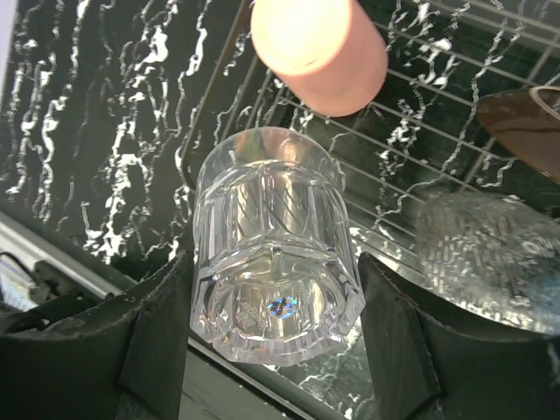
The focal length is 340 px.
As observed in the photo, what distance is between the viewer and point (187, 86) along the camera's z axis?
393 millimetres

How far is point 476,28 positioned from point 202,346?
0.45 metres

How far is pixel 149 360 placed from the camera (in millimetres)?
83

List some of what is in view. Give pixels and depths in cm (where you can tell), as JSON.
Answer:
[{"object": "beige bowl", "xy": [525, 117], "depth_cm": 19.5}, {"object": "salmon-pink cup", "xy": [319, 48], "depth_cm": 19.5}, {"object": "wire dish rack", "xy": [420, 114]}, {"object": "clear glass dish", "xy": [494, 258]}, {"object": "small clear glass tumbler", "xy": [271, 245]}]

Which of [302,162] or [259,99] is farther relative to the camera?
[259,99]

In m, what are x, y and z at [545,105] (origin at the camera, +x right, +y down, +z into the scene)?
(0.152, -0.063, 0.196)

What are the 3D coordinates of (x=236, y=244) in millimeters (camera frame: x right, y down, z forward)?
(-17, 11, 123)

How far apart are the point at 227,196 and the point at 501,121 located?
17.3cm

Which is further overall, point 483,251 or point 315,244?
point 483,251

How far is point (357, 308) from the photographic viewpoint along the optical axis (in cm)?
12.9

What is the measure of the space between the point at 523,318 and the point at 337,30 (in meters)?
0.20

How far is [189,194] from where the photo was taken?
16.23 inches

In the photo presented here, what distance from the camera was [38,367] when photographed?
0.05 meters

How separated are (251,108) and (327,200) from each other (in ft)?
0.84

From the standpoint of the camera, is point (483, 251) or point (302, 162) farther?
point (483, 251)

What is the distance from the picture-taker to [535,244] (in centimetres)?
23.4

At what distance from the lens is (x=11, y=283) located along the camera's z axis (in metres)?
0.53

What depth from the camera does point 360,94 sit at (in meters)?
0.28
